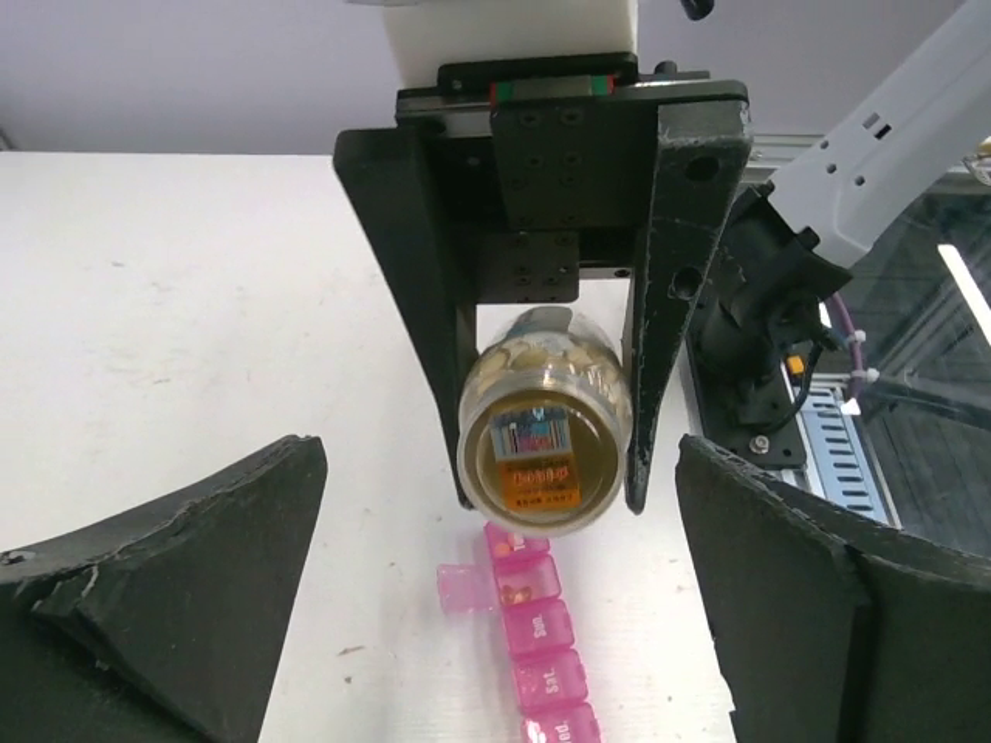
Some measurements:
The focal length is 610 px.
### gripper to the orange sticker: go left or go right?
right

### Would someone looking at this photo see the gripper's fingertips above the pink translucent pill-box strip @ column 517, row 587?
yes

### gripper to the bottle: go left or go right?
right

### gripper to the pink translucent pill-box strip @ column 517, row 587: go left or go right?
right

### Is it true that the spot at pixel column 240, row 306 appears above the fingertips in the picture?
yes

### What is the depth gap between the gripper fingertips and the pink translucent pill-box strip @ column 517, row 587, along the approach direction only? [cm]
5.6

